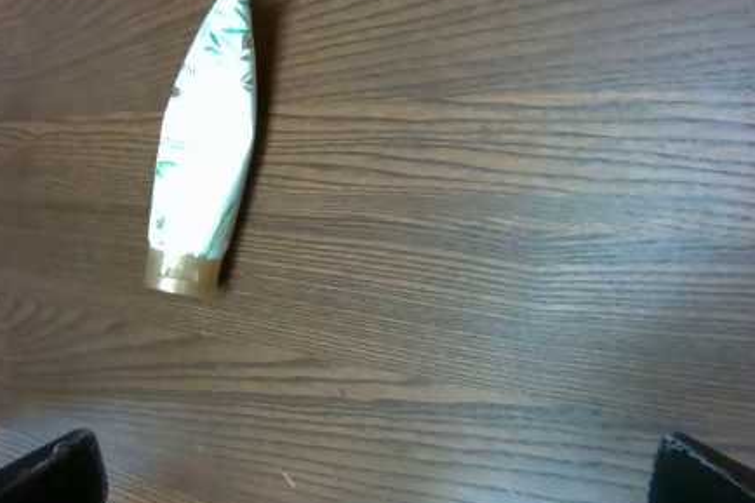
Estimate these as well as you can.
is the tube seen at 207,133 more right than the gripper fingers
No.

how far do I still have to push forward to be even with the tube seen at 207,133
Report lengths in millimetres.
286 mm.

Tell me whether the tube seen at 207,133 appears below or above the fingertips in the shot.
Above.

